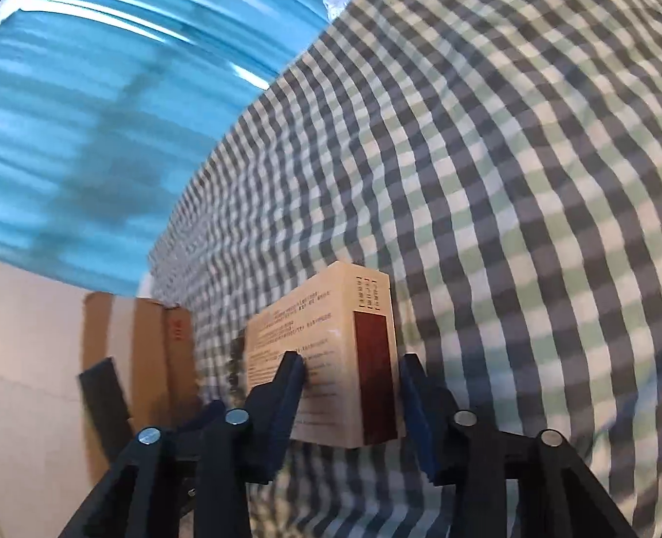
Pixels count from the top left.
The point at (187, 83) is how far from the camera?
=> Looks like 1293 millimetres.
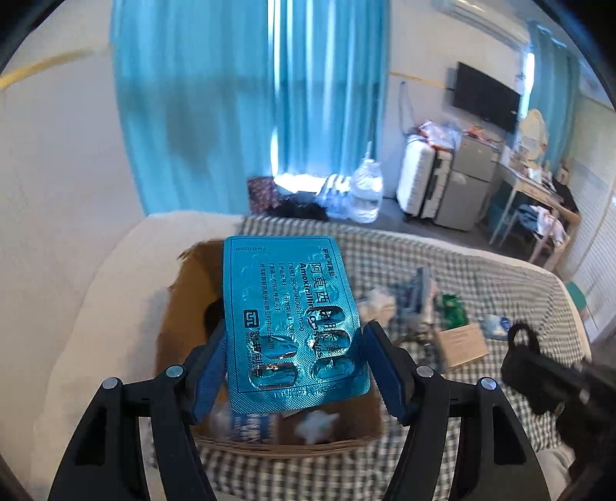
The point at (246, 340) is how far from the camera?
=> Looks like 100 millimetres.
